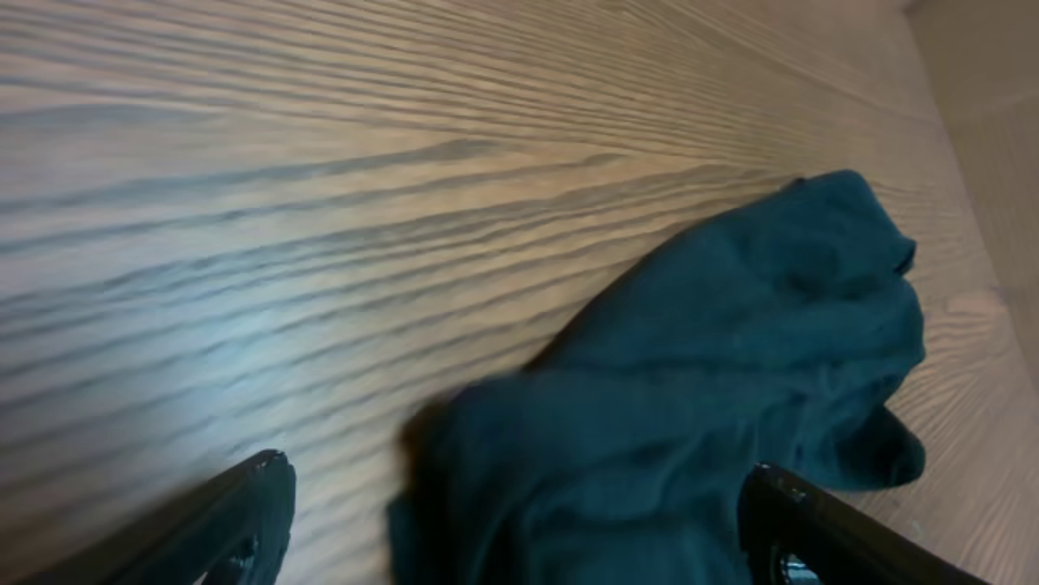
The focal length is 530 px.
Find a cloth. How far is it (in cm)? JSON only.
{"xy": [731, 364], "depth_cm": 20.8}
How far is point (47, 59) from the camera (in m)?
0.12
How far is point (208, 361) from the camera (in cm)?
12.4
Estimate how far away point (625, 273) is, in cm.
22.3
